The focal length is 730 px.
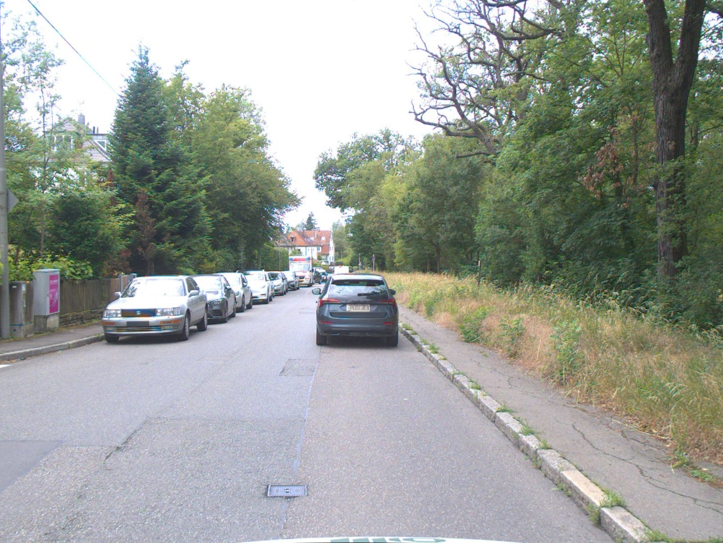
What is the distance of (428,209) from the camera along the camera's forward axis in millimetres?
42532

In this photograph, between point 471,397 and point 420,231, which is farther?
point 420,231

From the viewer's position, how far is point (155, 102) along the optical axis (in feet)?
101

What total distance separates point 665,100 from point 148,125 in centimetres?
2056

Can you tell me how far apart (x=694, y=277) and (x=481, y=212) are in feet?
61.4

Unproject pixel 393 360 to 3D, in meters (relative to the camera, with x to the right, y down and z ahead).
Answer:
(0.57, 1.49, 12.92)

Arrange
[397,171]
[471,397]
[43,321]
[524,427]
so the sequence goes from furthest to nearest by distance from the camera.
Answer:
[397,171] → [43,321] → [471,397] → [524,427]

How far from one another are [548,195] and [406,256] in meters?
45.7

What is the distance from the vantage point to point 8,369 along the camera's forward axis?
37.6ft

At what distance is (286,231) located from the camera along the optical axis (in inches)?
2255

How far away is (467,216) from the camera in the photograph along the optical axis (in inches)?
1608

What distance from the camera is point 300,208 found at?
52.8 meters

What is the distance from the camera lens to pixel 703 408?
6223 millimetres

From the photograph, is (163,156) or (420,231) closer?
(163,156)

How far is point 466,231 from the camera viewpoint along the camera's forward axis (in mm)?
42225

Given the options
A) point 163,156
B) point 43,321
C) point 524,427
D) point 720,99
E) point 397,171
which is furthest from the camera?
point 397,171

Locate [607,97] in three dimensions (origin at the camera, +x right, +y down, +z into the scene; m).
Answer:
(7.07, -4.76, 21.03)

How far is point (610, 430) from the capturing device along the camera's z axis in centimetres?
690

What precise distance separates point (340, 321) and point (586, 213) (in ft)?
42.7

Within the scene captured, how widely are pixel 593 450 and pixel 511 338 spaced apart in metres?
7.14

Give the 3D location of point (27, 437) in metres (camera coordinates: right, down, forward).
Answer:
(-3.00, 1.42, 6.53)

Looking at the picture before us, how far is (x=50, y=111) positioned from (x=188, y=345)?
876 centimetres

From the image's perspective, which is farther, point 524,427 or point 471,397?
point 471,397
